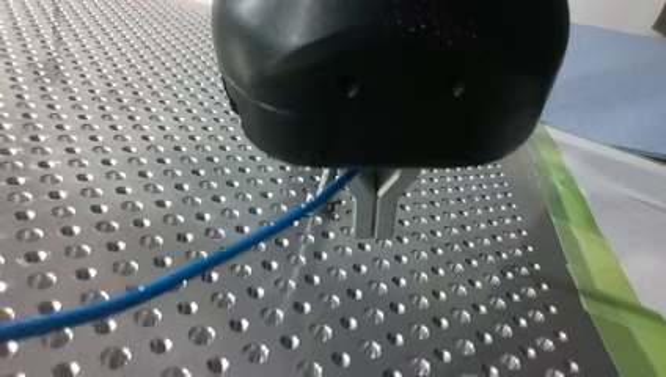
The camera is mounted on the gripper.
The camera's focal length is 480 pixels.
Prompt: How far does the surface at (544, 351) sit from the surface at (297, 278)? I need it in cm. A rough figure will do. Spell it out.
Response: eleven centimetres

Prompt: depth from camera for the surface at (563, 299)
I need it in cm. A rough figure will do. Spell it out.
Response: twenty-six centimetres

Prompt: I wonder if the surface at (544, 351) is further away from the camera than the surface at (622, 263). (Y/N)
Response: N

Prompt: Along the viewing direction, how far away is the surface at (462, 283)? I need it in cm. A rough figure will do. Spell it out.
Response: twenty-four centimetres

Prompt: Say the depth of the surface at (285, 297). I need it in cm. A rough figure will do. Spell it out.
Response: twenty centimetres

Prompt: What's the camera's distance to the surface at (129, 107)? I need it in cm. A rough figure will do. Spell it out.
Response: thirty-two centimetres

